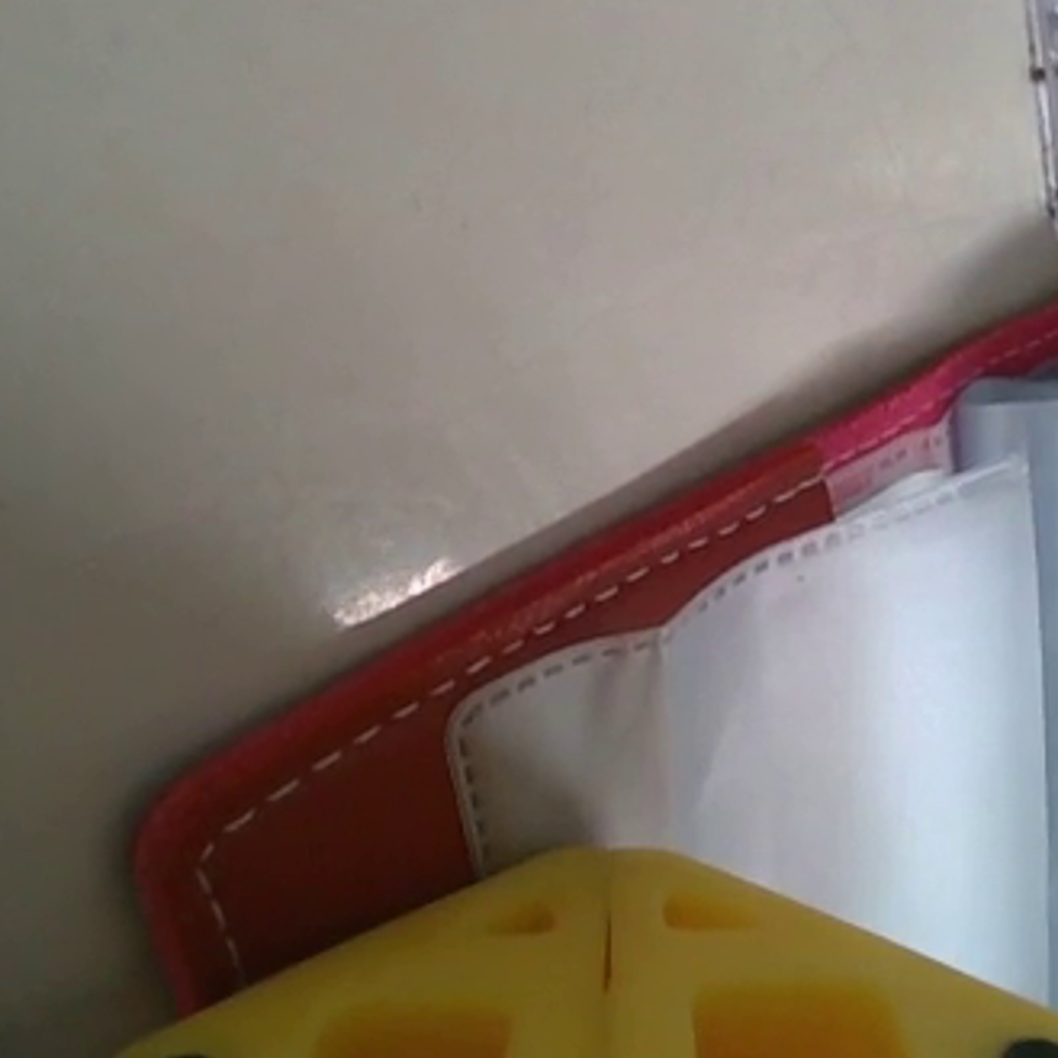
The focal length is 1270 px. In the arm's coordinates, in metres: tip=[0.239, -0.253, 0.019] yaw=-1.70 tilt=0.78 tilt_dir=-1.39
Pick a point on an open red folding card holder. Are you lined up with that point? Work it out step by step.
Open red folding card holder: pixel (364, 754)
Where the gripper would land if lowered vertically: (572, 891)
Offset right in the picture ≈ -0.019 m
Offset up in the picture ≈ 0.019 m
Picture right, in the arm's axes = (cos(yaw), sin(yaw)) = (cos(-1.70), sin(-1.70)) = (-0.129, -0.992)
Picture up, in the arm's axes = (-sin(yaw), cos(yaw)) = (0.992, -0.129)
Move = offset right * picture right + offset up * picture up = -0.019 * (-0.129, -0.992) + 0.019 * (0.992, -0.129) = (0.021, 0.016) m
Target = tip + move = (0.239, -0.253) + (0.021, 0.016) = (0.260, -0.237) m
Distance to move = sqrt(0.021^2 + 0.016^2) = 0.026 m
Lined up (within 0.02 m)? 0.026 >= 0.02, so no
